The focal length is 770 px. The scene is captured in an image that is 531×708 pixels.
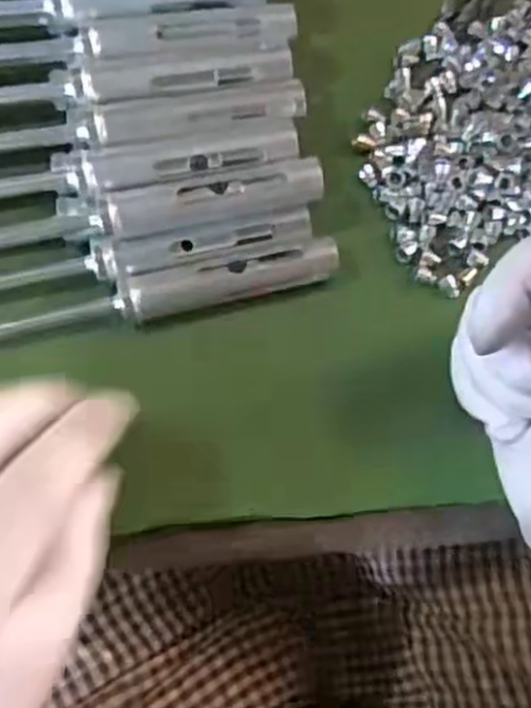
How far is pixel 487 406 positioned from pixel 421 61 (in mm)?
167

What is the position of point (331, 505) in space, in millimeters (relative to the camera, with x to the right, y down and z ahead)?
(28, 62, 311)

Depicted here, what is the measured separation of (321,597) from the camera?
460 millimetres

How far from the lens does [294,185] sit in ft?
1.001

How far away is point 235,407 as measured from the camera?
31.4 cm

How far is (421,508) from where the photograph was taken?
0.306m

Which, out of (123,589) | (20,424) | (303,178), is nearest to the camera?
(20,424)

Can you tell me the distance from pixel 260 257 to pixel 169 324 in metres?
0.047

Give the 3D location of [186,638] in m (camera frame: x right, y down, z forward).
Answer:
(-0.043, 0.160, 0.431)

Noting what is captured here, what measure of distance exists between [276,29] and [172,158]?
7.2 cm

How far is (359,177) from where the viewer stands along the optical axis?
0.335 m

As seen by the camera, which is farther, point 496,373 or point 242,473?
point 242,473

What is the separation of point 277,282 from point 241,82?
8.3cm

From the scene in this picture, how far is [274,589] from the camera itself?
461 millimetres

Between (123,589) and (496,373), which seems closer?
(496,373)

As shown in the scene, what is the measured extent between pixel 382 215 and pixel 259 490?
128 millimetres

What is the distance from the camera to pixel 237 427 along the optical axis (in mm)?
313

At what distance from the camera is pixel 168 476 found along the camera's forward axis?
0.305m

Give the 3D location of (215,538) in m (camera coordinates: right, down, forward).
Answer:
(-0.019, 0.074, 0.306)

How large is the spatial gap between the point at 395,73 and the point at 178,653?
320 mm

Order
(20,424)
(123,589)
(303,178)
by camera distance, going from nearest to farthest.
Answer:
1. (20,424)
2. (303,178)
3. (123,589)

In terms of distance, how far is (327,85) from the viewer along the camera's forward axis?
1.165ft

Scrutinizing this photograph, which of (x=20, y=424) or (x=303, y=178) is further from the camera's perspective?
(x=303, y=178)
